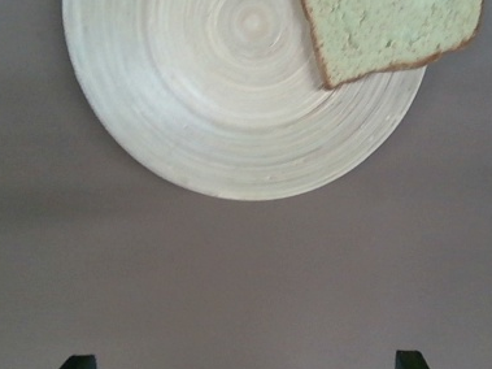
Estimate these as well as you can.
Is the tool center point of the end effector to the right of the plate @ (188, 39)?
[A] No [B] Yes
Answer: B
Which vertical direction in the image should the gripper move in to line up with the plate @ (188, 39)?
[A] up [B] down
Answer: A
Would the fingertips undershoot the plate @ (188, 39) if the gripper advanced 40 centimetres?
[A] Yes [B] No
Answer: B
